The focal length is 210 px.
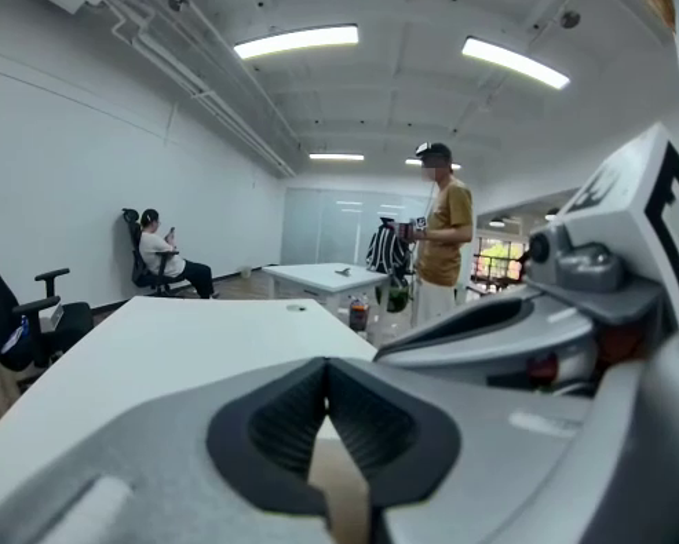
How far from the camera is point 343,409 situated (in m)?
0.095

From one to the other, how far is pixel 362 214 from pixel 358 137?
1870mm

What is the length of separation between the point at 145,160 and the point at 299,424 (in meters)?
2.961

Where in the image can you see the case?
(342, 497)

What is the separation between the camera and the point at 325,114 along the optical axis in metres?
3.715

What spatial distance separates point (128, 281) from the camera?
1640 mm

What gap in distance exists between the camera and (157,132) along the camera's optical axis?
163.1cm

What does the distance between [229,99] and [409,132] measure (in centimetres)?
362.7

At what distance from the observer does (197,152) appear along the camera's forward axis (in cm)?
236.1

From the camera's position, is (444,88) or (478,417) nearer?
(478,417)

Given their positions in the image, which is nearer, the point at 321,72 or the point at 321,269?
the point at 321,269

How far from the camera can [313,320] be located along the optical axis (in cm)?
56.6

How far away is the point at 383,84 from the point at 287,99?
1836mm

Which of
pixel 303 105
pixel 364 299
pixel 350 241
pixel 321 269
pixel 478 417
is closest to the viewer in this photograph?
pixel 478 417

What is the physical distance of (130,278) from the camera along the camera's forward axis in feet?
5.427

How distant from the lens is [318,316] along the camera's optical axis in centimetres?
59.9

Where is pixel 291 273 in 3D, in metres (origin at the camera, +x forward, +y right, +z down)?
(1.210, -0.285, 0.010)

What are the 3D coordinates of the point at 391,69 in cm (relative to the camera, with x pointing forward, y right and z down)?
(224.8, 85.6, -295.1)
